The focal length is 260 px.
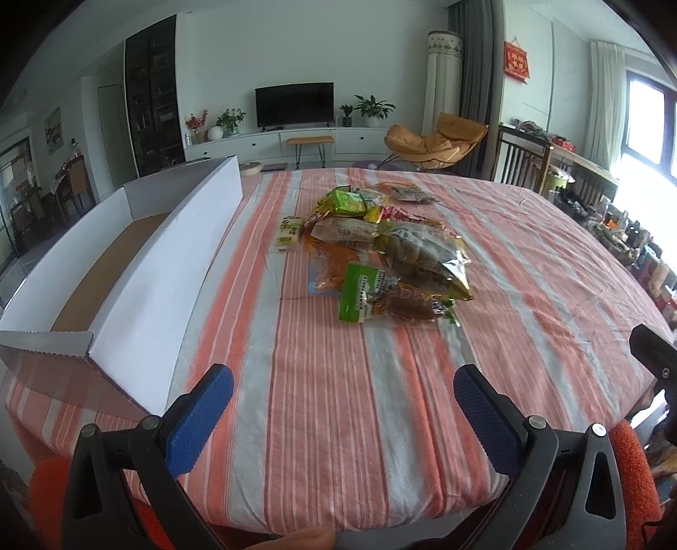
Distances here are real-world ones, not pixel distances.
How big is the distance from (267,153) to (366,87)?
134.3 centimetres

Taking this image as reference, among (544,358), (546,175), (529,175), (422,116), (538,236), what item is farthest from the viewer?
(422,116)

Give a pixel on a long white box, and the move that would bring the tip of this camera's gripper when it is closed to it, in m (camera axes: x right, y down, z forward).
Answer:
[127,271], offset (-0.173, -0.050, 0.027)

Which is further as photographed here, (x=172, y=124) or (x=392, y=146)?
(x=172, y=124)

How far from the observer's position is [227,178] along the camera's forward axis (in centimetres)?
41.0

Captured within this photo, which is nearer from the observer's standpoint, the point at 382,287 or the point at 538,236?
the point at 382,287

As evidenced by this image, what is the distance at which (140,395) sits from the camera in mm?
144

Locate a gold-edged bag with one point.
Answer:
(423, 254)

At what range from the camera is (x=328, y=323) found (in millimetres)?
262

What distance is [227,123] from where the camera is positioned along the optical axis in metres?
2.327

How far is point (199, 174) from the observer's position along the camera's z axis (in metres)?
0.446

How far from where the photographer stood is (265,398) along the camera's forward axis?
0.197 m

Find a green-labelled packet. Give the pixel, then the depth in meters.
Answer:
[372,296], 0.266 meters

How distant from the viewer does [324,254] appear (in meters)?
0.333

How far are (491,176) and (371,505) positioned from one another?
278.9 centimetres

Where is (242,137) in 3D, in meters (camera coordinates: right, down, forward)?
(-1.098, -1.674, 2.365)

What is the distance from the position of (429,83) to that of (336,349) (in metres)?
3.072

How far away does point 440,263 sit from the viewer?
27.0 centimetres

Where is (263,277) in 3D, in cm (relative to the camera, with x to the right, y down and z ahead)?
(-9.9, -1.6, 31.7)

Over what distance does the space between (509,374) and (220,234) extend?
17.01 inches
